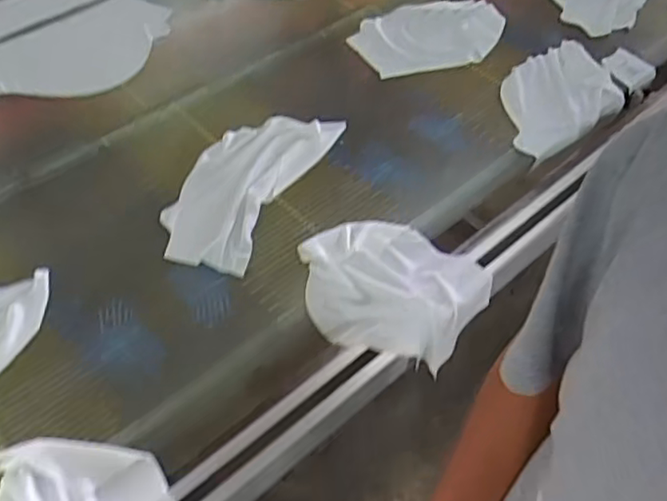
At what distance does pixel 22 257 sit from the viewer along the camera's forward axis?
971 millimetres

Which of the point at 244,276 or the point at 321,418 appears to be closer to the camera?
the point at 321,418

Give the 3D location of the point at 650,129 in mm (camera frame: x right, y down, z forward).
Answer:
(143, -55, 283)

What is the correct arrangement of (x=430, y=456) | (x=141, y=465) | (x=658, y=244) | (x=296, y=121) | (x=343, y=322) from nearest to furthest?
(x=658, y=244), (x=141, y=465), (x=343, y=322), (x=296, y=121), (x=430, y=456)

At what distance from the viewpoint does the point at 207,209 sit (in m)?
0.989

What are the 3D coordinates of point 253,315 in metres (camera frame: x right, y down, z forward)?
(-0.111, 0.090, 0.891)

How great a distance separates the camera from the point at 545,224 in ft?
3.052

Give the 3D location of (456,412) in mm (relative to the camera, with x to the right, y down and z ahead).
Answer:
(306, 403, 1576)

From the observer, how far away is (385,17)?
129.5 cm

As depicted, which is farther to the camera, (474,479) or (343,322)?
(343,322)

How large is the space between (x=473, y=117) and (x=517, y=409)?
29.31 inches

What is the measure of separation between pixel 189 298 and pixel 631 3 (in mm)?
1164

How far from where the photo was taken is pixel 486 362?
5.239 feet

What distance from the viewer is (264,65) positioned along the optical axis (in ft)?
3.975

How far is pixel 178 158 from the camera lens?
43.64 inches

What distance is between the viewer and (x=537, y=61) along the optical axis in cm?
124.4

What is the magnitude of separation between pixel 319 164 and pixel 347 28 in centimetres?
38.1

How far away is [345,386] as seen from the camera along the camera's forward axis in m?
0.784

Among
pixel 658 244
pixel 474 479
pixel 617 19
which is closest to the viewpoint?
pixel 658 244

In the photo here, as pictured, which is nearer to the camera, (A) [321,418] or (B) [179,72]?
(A) [321,418]

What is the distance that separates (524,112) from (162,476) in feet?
2.804

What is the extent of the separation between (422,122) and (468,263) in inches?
13.57

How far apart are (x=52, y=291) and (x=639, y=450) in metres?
0.826
